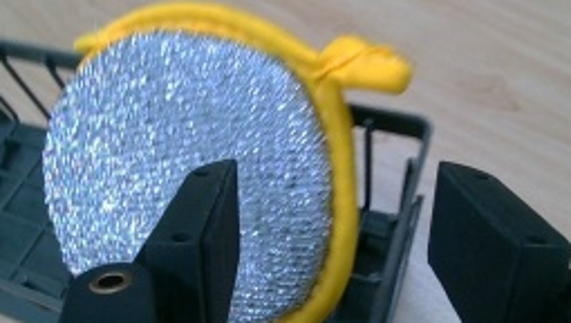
Question: Compare the depth of the spot at pixel (x=202, y=220) and the spot at pixel (x=316, y=137); which is closer to the camera? Answer in JSON.
Answer: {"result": "spot at pixel (x=202, y=220)"}

Question: From where this photo was taken, how far away is the spot at pixel (x=128, y=106) in millimetres? Answer in JSON.
Answer: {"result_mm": 156}

Question: I'd like the distance from the camera to the spot at pixel (x=148, y=79). Measure in millimetres. Answer in JSON.
Answer: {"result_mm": 153}

